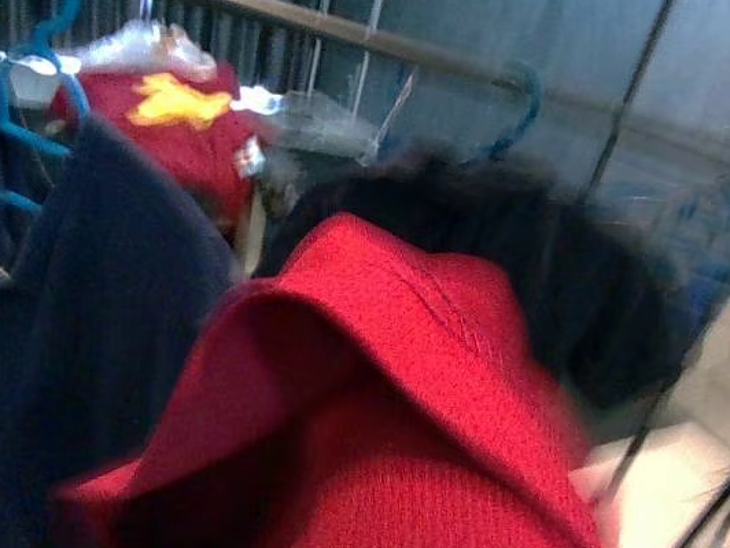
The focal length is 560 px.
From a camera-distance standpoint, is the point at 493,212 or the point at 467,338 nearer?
the point at 467,338

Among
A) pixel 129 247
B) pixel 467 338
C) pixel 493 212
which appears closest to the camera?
pixel 467 338

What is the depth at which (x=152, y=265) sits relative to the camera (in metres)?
0.355

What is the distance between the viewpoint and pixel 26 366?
0.368 metres

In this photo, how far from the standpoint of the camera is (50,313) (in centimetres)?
36.0

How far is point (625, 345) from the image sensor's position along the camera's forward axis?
54.4 cm

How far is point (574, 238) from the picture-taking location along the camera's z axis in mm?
501

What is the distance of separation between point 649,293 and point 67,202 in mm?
486

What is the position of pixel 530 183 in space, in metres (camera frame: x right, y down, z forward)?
(0.144, -0.080, 0.484)

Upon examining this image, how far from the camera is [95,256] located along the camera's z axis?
359 mm

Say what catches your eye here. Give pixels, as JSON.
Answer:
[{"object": "red shirt", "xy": [382, 422]}]

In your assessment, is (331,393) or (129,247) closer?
(331,393)

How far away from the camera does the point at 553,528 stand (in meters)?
0.078

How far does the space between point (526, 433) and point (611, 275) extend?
1.544 feet

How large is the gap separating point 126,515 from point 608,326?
497 millimetres

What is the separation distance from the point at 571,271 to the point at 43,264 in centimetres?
42.1

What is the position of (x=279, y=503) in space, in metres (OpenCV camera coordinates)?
(-0.017, 0.046, 0.113)

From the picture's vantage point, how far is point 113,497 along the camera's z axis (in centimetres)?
12.6
